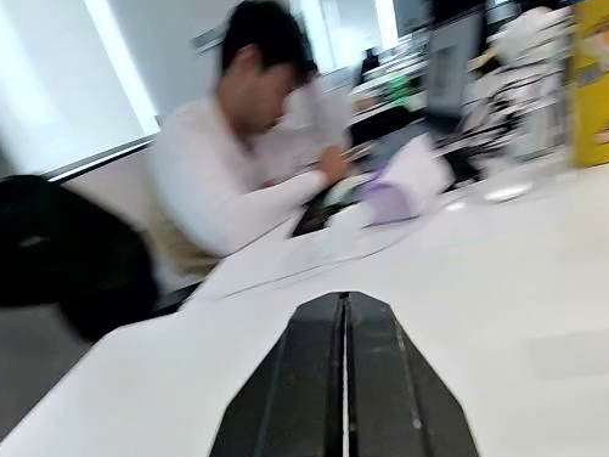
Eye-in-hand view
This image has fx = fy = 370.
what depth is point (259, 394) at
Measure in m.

0.061

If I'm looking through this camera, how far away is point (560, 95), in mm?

516

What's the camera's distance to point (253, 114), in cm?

97.1

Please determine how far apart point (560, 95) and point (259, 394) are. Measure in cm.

62.4

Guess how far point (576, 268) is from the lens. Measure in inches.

12.3

